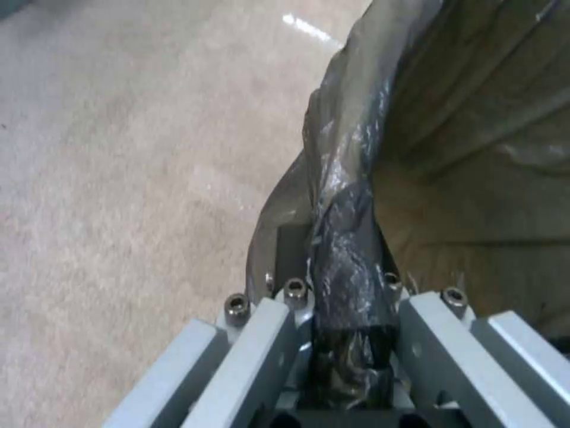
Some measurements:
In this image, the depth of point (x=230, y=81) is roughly 52.2 cm.
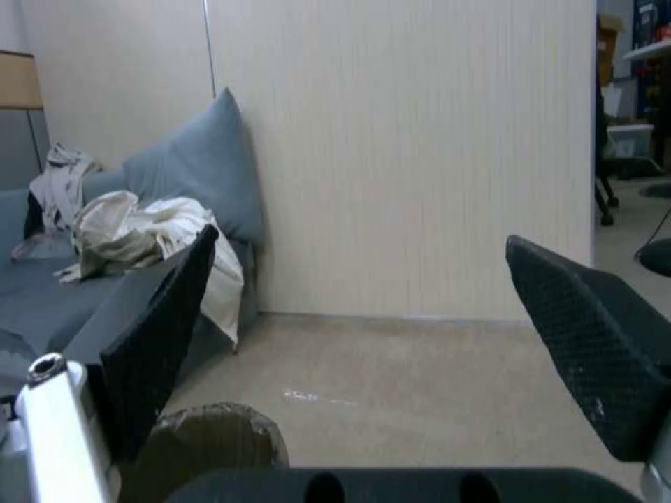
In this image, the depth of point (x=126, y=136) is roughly 161.5 cm.
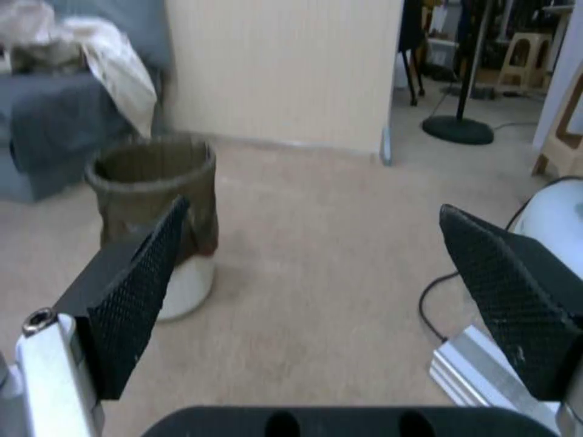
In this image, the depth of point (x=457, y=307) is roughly 68.5 cm.
